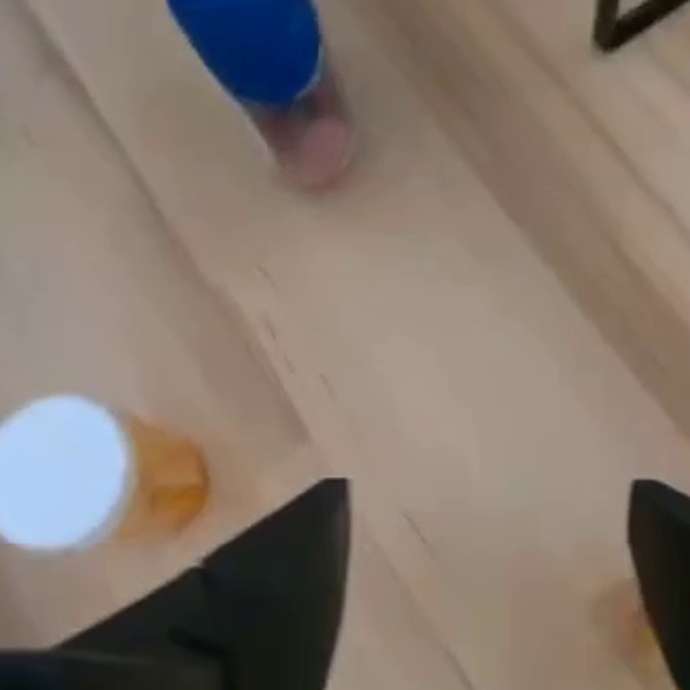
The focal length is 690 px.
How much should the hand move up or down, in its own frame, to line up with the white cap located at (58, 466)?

3.4 cm down

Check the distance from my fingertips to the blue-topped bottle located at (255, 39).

16.1 cm

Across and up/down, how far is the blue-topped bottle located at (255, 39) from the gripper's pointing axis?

6.3 cm left, 8.0 cm up

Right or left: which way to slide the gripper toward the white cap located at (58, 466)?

left

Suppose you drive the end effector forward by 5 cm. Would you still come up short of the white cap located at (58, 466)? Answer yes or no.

yes

